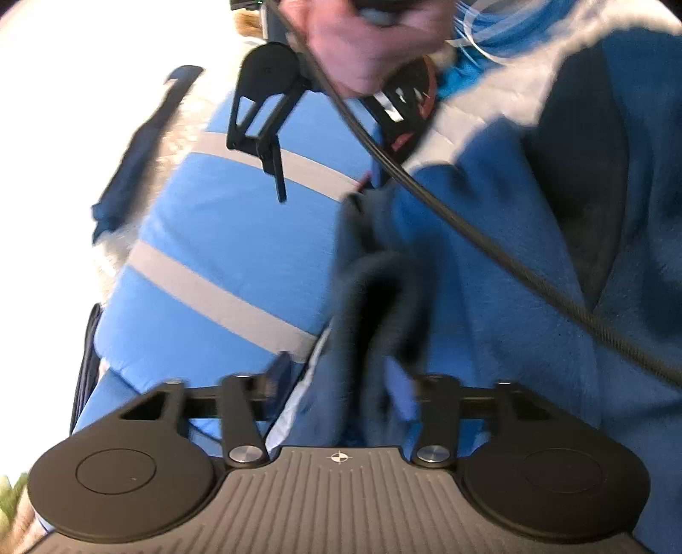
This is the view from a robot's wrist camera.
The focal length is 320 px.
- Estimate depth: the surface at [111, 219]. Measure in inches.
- 18.1 inches
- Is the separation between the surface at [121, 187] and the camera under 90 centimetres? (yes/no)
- Yes
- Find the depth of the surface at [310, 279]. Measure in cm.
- 40.7 centimetres
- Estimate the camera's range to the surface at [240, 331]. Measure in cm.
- 39.2 centimetres
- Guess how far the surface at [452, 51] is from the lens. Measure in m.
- 0.338 metres
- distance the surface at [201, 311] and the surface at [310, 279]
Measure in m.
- 0.152 metres
